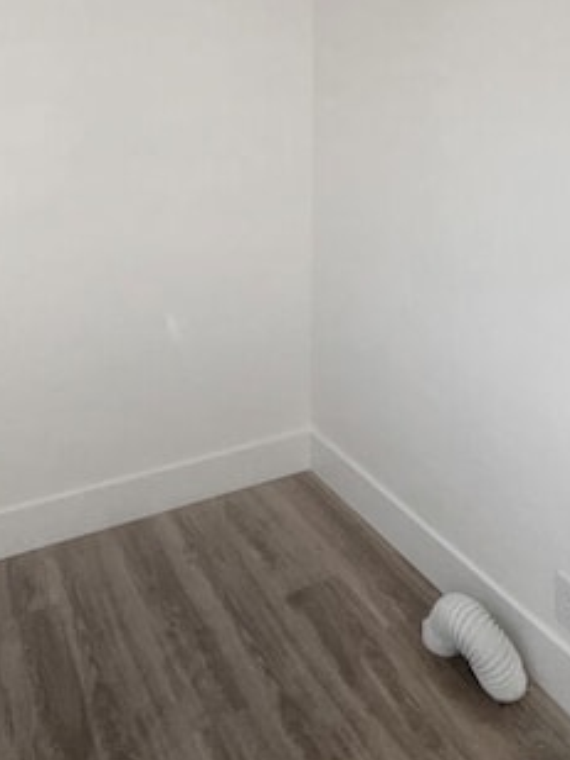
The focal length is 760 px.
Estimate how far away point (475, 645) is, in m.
2.008
